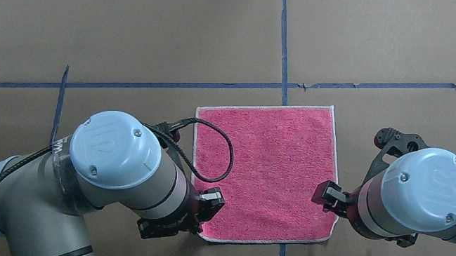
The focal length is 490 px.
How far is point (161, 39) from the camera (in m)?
0.930
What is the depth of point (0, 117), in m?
0.869
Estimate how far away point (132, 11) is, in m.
0.946
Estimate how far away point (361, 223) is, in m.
0.596
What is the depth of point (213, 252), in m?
0.791
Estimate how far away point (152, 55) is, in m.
0.920
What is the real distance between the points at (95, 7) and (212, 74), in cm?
27.3
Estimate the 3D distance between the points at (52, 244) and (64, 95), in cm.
47.8
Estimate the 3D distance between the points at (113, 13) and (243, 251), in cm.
52.4
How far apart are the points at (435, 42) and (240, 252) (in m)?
0.531
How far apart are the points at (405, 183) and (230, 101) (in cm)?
50.1
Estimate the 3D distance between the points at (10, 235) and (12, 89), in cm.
50.2
